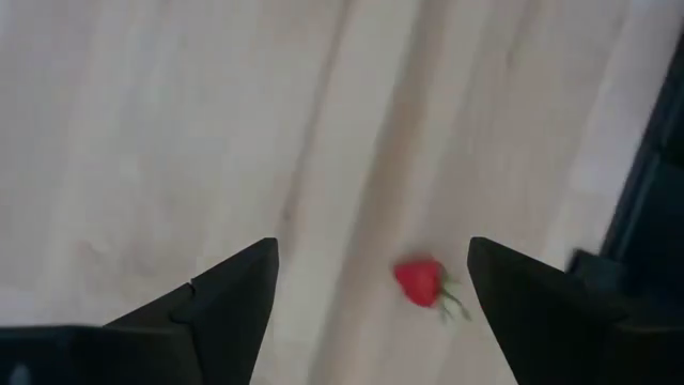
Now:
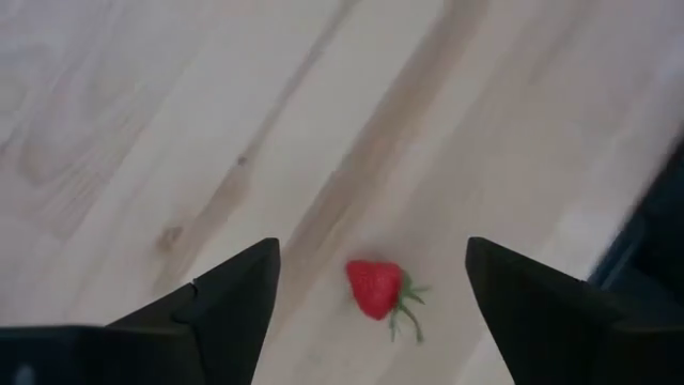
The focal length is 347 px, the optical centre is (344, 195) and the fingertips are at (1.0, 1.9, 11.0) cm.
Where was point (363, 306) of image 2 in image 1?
[413, 299]
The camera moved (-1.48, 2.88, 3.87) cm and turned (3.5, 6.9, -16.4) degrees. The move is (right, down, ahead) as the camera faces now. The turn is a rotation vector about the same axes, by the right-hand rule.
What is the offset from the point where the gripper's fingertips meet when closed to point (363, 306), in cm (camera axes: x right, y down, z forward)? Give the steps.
Same point in image 1: (413, 299)
Lens distortion: small
With the camera's turn undone = (413, 299) rotated by (-3.5, -6.9, 16.4) degrees = (337, 331)
Disparity in x = 337 - 363 = -26 px
Pixels from centre = 337 - 344 = -7 px
Depth = (focal length * move right - pixels from centre * move ahead) / disparity = (347 * (-1.48) - (-7) * 3.87) / (-26) = (-513.56 - (-27.09)) / (-26) = -486.47 / (-26) = 18.7 cm
Right of the camera = (x - centre x) * depth / focal length = (363 - 344) * 18.7 / 347 = 1.0 cm
Down from the camera = (y - centre y) * depth / focal length = (306 - 195) * 18.7 / 347 = 6.0 cm
From the fingertips = (right, down, depth) - fingertips = (1.0, 6.0, 18.7) - (1.0, 1.9, 11.0) = (0.0, 4.1, 7.7) cm
Between the fingers? no
